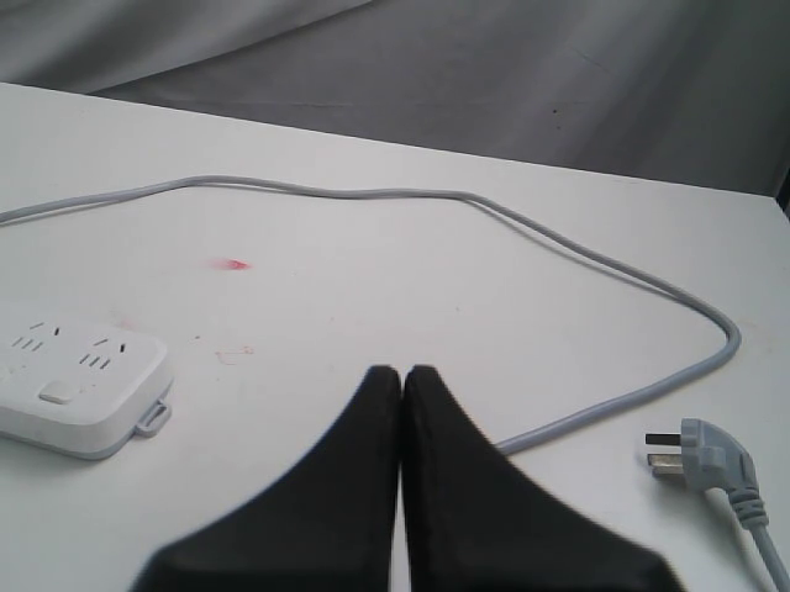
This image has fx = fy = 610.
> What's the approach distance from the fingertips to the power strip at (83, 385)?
The power strip at (83, 385) is 0.178 m ahead.
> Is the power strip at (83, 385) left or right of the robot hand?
Left, that's it.
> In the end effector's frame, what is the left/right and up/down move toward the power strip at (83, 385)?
It's 0.159 m left and 0.092 m down.
